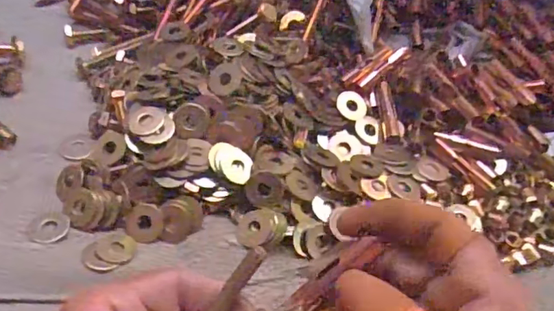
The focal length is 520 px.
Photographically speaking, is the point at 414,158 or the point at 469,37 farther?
the point at 469,37

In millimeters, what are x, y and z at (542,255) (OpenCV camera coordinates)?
(155, 59, 303)

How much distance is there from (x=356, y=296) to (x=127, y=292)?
0.093m

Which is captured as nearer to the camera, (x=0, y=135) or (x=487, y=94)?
(x=0, y=135)

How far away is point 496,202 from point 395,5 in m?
0.178

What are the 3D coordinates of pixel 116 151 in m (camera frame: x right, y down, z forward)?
(-0.093, -0.002, 0.303)

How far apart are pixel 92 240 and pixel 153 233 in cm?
3.3

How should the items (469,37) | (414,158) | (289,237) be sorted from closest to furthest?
(289,237)
(414,158)
(469,37)

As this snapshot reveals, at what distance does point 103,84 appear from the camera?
345 mm

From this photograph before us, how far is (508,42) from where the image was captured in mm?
388

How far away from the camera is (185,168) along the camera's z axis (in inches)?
11.46

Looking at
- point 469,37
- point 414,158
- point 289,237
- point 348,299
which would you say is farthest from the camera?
point 469,37

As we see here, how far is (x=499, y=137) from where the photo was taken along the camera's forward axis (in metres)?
0.339

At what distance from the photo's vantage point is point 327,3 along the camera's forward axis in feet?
1.236

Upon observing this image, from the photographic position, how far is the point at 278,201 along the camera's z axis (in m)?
0.298

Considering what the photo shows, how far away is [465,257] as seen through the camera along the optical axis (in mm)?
203

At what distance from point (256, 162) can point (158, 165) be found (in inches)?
2.19

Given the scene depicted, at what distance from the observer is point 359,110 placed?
1.121 ft

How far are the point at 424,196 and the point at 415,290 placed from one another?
10.1cm

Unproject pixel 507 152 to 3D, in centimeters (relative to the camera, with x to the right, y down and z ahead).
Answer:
(15.2, -0.2, 34.1)

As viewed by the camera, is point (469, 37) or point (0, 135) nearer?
point (0, 135)

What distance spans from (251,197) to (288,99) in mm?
70

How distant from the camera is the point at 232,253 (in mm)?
287
